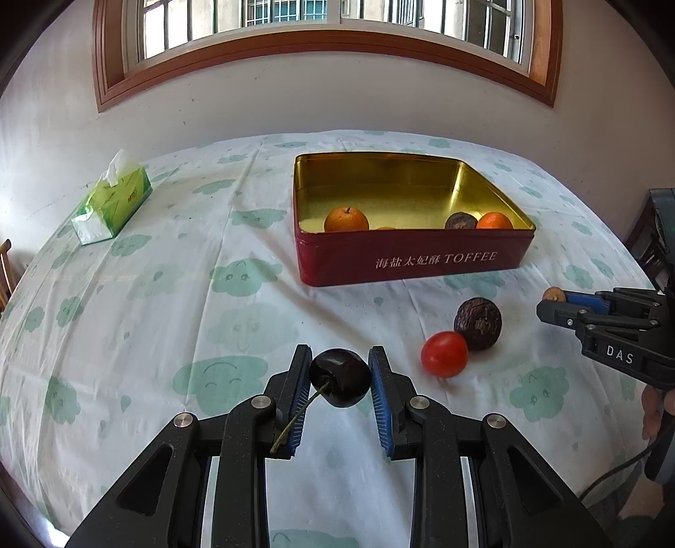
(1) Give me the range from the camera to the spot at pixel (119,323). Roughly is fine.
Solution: 17 cm.
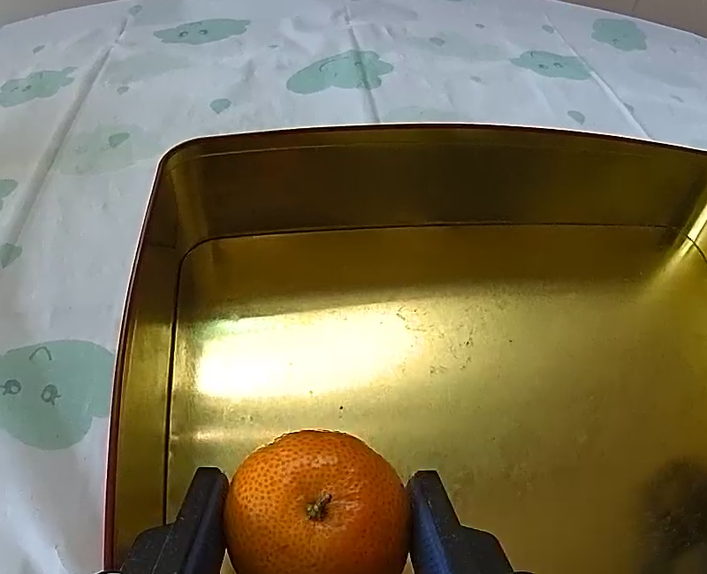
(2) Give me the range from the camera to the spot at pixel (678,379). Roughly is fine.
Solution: 18 cm.
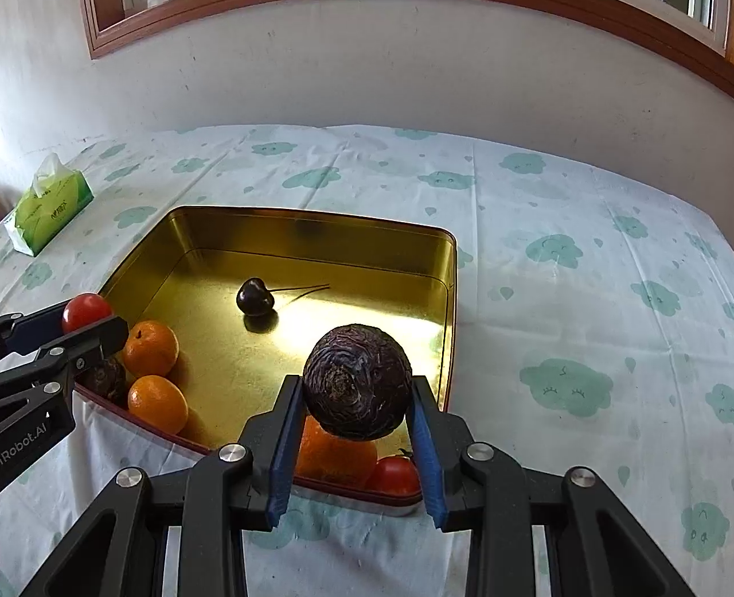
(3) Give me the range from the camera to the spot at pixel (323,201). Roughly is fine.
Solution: 35 cm.
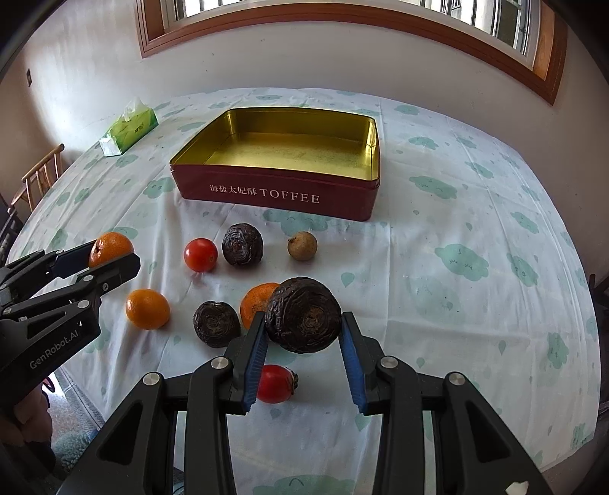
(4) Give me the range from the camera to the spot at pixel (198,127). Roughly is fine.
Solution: 39 cm.
